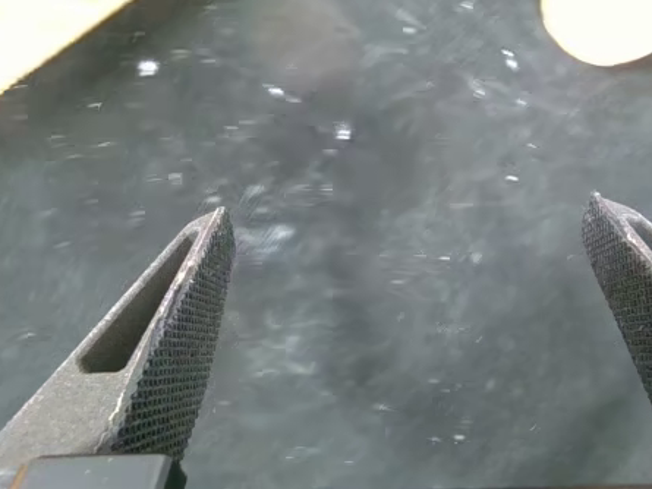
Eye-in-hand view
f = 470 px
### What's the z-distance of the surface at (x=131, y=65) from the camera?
Approximately 214 millimetres

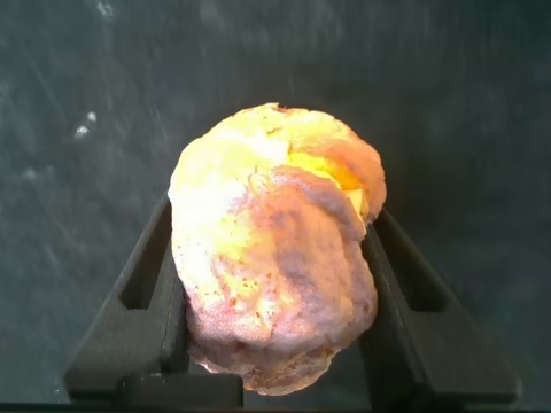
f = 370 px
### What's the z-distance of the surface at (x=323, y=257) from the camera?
Approximately 77 millimetres

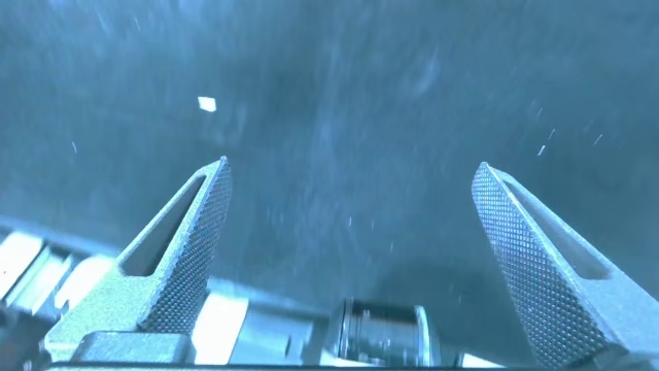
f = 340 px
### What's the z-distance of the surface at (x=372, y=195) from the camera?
Approximately 355 millimetres

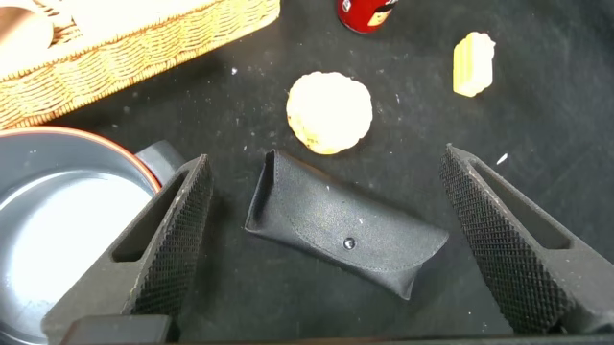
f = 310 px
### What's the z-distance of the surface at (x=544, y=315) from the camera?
Approximately 71 millimetres

